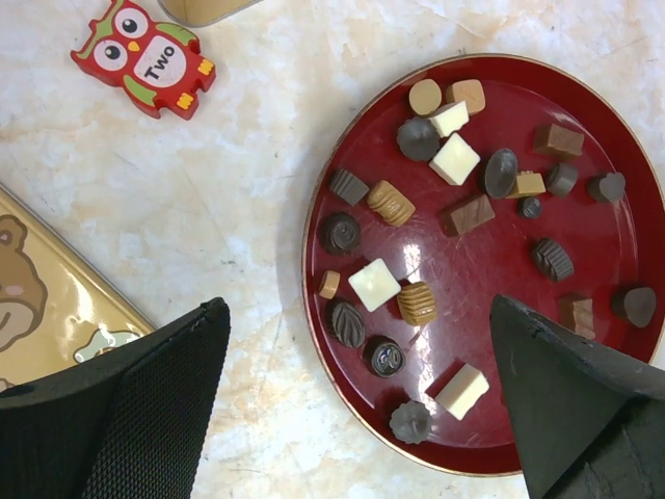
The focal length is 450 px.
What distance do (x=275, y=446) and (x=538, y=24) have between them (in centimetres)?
37.9

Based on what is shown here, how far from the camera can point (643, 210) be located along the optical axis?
0.357 meters

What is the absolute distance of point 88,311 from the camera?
270 mm

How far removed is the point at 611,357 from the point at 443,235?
242mm

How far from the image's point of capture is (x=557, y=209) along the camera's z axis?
0.350 meters

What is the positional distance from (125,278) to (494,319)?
9.11 inches

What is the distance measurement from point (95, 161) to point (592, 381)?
0.291 meters

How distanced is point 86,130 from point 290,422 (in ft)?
0.746

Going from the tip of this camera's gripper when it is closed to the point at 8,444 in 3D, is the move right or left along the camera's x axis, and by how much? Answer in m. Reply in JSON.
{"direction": "left", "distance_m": 0.050}

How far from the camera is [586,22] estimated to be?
0.361 meters

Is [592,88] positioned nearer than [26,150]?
No

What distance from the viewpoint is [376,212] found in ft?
1.037

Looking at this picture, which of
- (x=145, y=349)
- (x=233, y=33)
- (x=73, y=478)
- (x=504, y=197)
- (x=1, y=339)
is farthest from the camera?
(x=504, y=197)

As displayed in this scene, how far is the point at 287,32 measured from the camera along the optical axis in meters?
0.307

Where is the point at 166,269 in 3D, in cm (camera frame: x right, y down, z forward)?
(-10.5, 1.3, 29.1)

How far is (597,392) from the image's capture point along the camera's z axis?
79 mm

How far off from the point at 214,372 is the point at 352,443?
8.43 inches

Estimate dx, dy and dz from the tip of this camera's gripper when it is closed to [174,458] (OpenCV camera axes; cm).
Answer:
(-4.6, 3.0, -4.2)

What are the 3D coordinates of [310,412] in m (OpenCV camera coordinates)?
(-0.015, 0.112, 0.311)

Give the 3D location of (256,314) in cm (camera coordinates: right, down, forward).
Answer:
(-5.0, 4.3, 30.3)

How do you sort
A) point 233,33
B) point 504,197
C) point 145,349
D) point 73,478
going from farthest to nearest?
point 504,197 > point 233,33 > point 145,349 > point 73,478

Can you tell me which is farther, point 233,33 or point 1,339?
point 233,33

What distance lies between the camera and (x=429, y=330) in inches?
12.82

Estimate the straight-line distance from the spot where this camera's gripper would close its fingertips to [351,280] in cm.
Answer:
14.6

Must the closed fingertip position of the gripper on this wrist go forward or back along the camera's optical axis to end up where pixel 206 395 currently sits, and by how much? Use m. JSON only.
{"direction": "back", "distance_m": 0.021}

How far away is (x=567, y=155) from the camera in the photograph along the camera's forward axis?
33.9 cm
